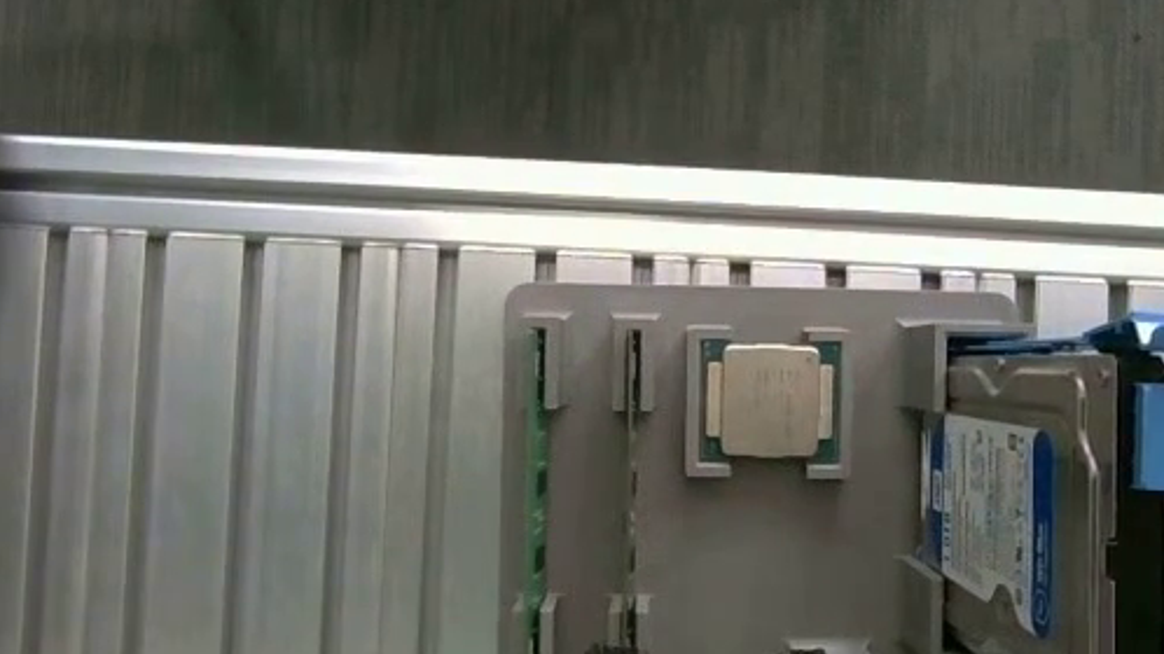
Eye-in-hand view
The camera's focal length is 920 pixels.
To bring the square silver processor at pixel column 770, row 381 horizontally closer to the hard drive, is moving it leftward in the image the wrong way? Yes
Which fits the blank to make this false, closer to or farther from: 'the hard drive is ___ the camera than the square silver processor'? Farther from
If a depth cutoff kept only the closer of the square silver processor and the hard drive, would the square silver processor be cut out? Yes
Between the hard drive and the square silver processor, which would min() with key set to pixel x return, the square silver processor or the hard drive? The square silver processor
